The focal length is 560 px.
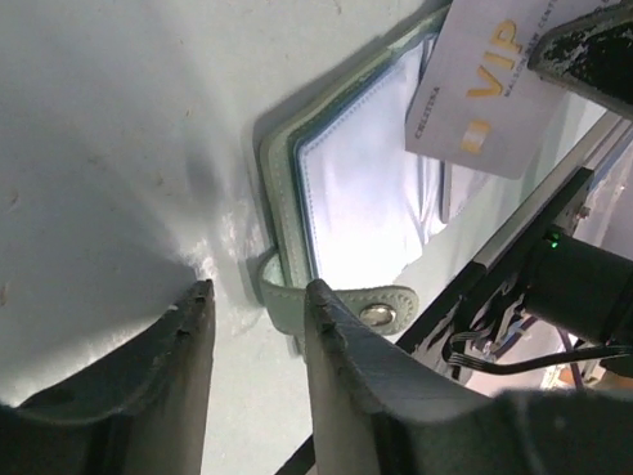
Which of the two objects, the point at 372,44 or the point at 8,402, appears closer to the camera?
the point at 8,402

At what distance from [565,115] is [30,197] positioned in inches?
13.55

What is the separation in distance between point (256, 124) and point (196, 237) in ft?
0.11

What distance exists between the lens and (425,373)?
8.9 centimetres

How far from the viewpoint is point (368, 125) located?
6.80 inches

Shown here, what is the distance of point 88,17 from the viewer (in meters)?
0.09

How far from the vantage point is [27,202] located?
9.9cm

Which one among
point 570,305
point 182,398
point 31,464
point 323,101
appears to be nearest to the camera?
point 31,464

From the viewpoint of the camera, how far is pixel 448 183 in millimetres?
237

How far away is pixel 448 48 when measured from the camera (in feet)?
0.61

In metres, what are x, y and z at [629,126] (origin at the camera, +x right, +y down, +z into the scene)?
(0.281, -0.100, 0.524)

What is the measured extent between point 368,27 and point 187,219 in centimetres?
7.9

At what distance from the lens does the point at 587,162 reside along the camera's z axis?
0.46 m

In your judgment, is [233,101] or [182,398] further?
[233,101]

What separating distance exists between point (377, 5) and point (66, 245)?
11.0 cm

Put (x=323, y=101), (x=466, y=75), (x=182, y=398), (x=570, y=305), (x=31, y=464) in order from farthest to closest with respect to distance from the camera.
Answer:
1. (x=570, y=305)
2. (x=466, y=75)
3. (x=323, y=101)
4. (x=182, y=398)
5. (x=31, y=464)

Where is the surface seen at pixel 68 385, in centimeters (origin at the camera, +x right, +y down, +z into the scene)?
(-3.6, 2.2, 7.8)

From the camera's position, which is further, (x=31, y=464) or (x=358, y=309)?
(x=358, y=309)

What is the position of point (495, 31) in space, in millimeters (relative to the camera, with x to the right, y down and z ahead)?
(59, -68, 187)

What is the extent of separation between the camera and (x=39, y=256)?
105 millimetres

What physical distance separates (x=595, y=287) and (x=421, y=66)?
254mm

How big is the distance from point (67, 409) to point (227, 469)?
0.18m

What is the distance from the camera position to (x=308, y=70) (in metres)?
0.15
